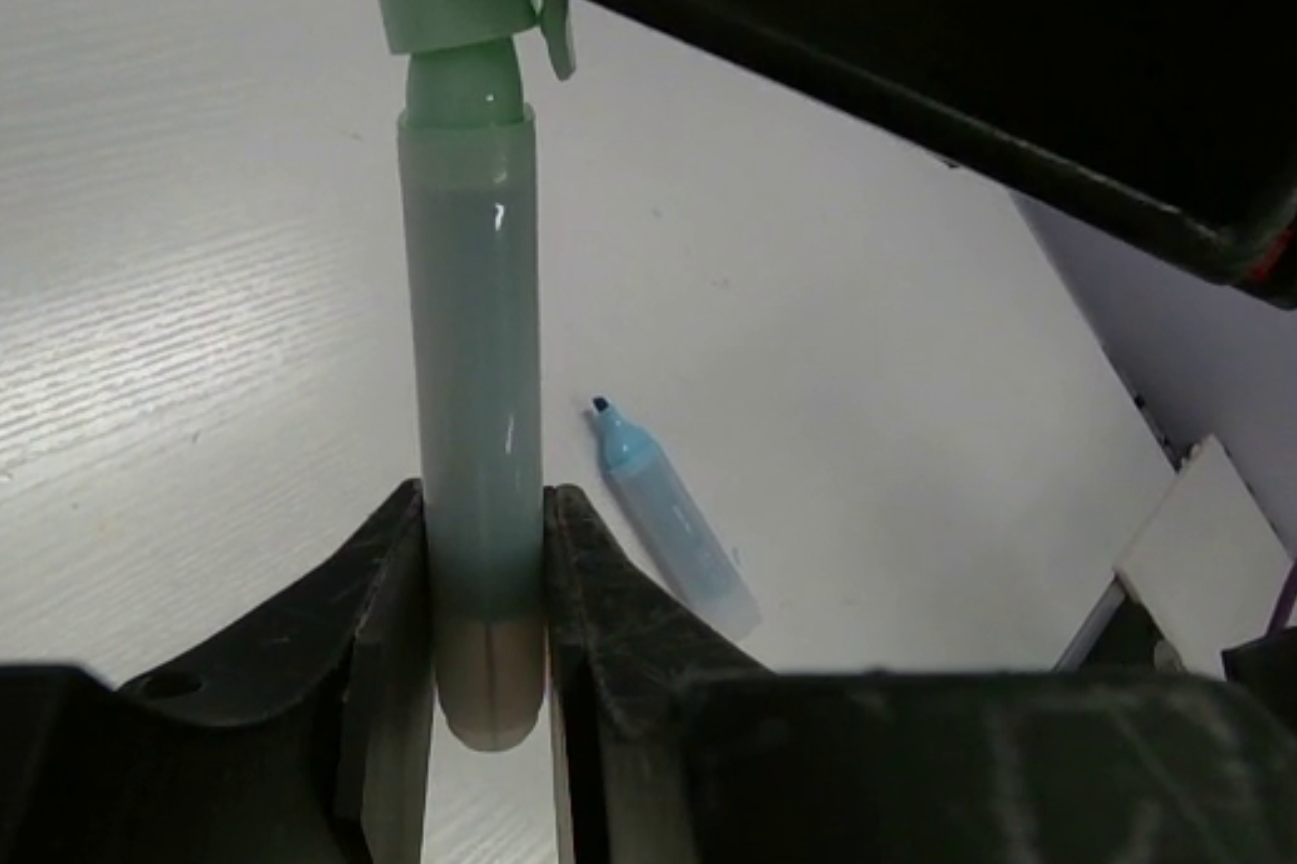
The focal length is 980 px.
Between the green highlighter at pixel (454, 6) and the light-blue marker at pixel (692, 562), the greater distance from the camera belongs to the light-blue marker.
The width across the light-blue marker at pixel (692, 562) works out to 2.4 centimeters.
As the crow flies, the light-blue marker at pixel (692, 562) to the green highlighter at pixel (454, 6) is 29.2 centimeters.
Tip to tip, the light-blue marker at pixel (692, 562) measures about 10.3 centimeters.
